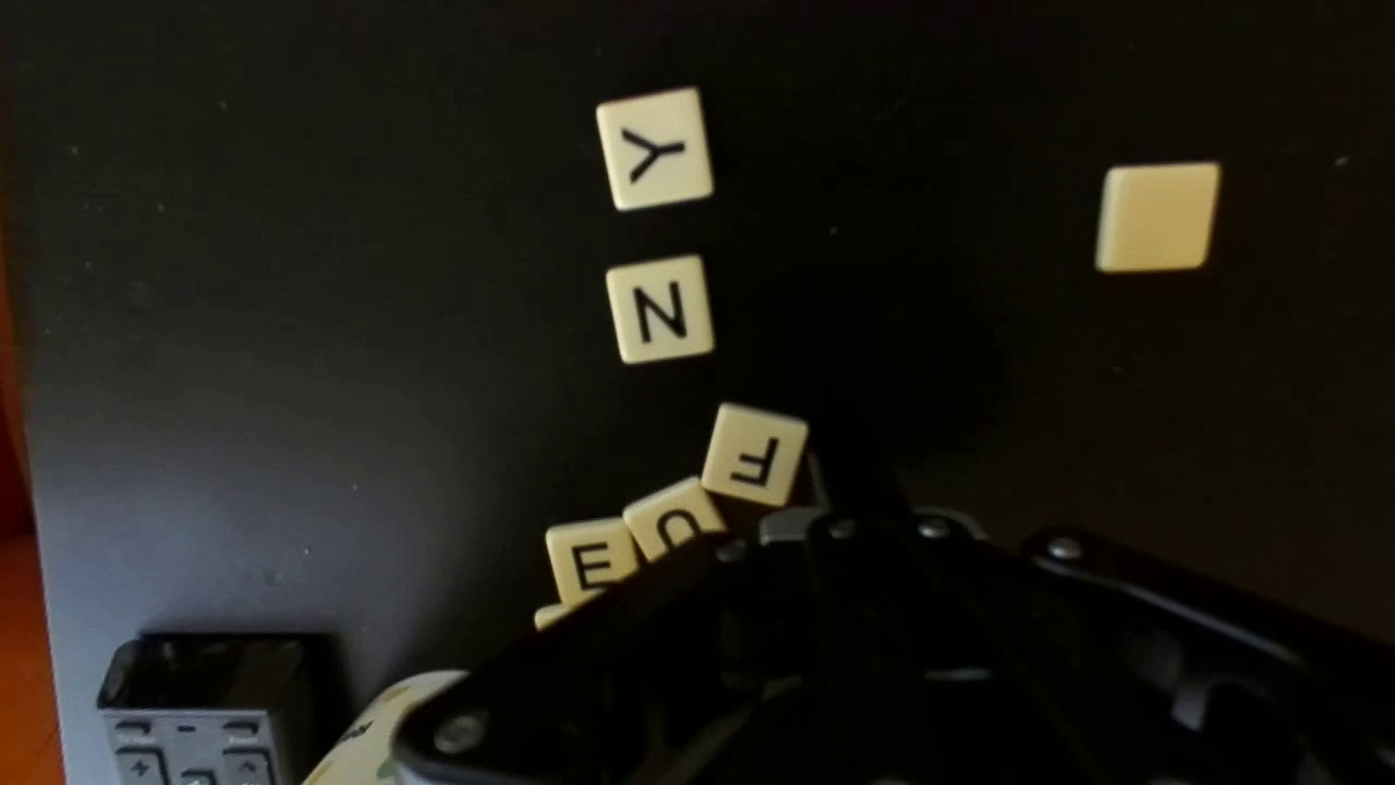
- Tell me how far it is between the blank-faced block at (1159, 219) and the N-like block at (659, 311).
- I'd say 9.6 centimetres.
